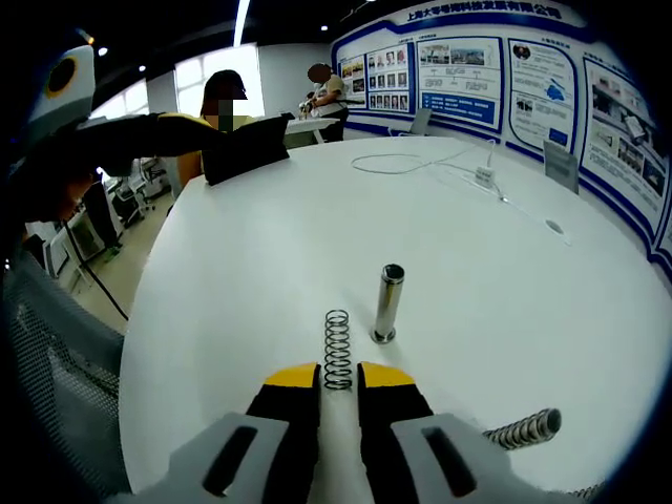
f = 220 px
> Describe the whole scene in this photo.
A gripper with two fingers reaches over a white table in an office-like room, with a coil spring and a metal pin standing in front of it. A white cable lies farther back on the table, and another pin with a coil around it is at the lower right. People are in the background, and blue and white display panels line the wall.
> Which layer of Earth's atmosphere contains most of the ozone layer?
Most of the ozone layer is in the stratosphere.
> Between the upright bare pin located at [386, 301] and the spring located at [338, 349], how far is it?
48 millimeters.
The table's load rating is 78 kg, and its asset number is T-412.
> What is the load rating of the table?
The table's load rating is 78 kg.
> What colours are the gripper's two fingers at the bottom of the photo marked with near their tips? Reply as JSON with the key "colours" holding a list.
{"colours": ["yellow", "black"]}
